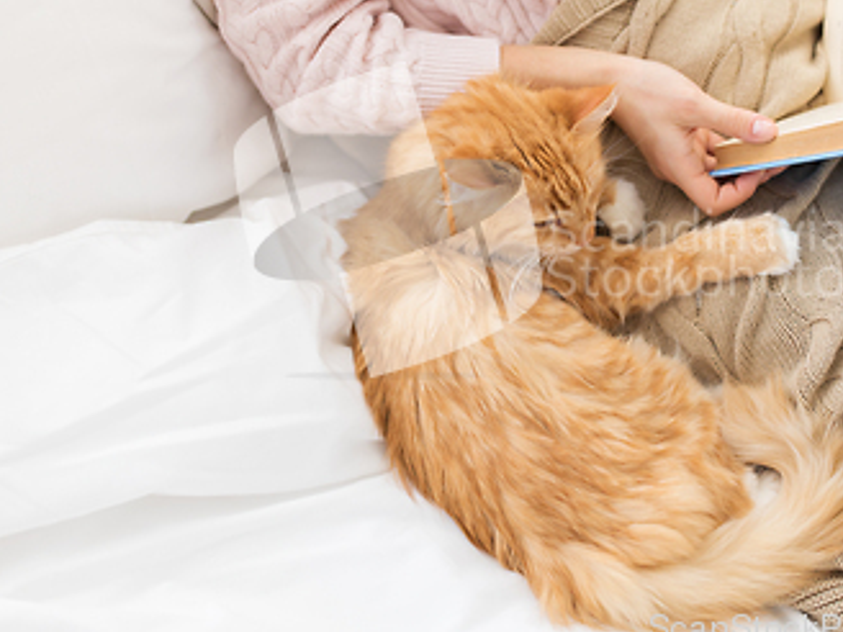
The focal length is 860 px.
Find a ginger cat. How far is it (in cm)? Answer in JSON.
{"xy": [579, 391], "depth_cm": 48.5}
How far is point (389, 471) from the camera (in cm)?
48.6
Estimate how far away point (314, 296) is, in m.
0.486
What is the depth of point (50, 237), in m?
0.460
